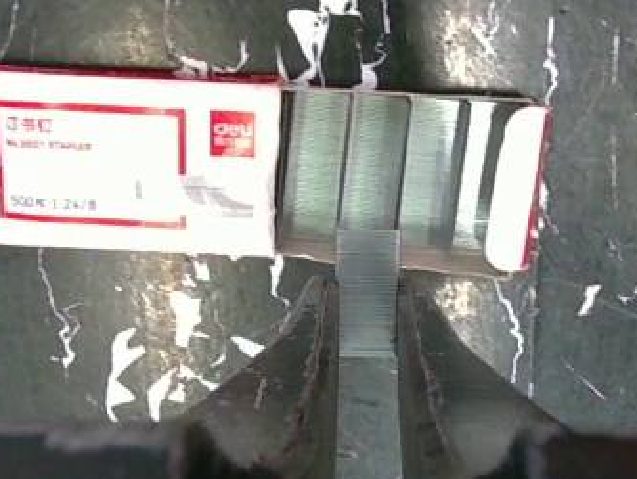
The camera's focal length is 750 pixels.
lens-to-spot at x=131, y=386 distance	197mm
distance from camera to the spot at x=366, y=257	151mm
the spot at x=393, y=445 ↔ the spot at x=354, y=144 distance	81mm
